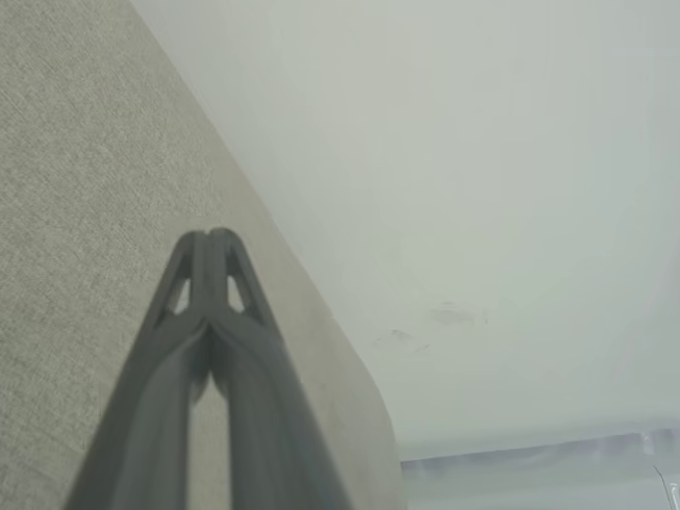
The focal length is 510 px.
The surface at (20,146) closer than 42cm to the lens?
yes
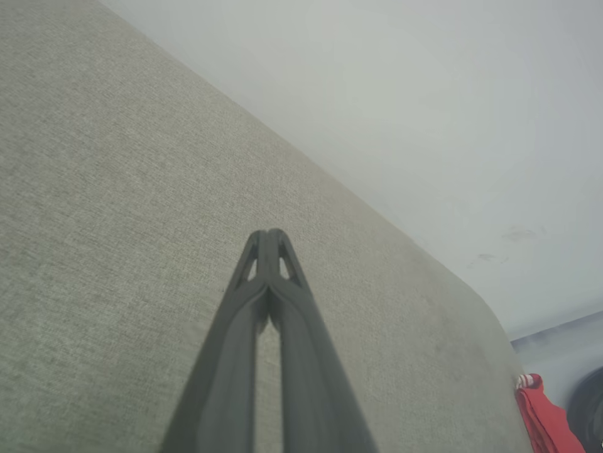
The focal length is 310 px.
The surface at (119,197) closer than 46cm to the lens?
yes
